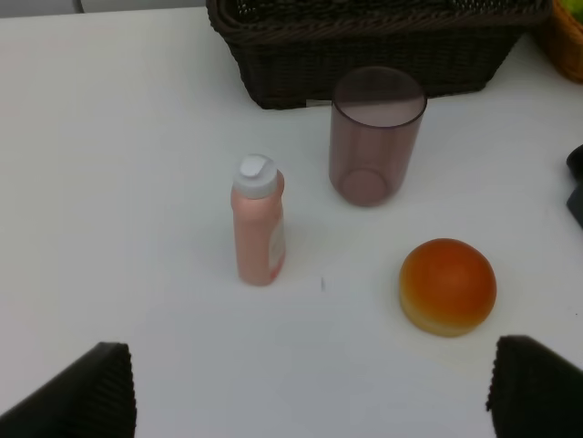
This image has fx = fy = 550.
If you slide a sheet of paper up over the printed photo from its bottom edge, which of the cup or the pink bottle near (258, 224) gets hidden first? The pink bottle
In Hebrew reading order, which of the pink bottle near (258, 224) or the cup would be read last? The pink bottle
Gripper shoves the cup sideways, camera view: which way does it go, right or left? Right
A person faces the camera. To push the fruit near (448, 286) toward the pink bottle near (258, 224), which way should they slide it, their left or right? Right
